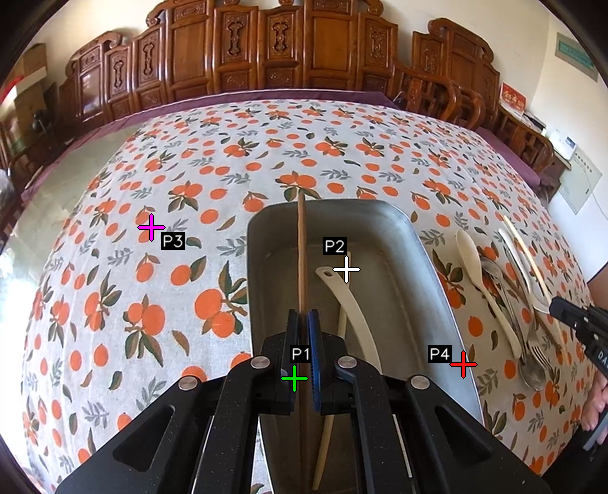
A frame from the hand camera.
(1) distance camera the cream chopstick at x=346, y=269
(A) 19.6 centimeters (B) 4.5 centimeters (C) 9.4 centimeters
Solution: (A)
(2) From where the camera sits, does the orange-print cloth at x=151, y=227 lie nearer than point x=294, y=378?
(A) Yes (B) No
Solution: (B)
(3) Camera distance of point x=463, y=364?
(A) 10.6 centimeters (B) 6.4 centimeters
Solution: (A)
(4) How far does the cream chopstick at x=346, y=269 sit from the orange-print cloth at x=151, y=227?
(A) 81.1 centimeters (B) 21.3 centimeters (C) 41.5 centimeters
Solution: (B)
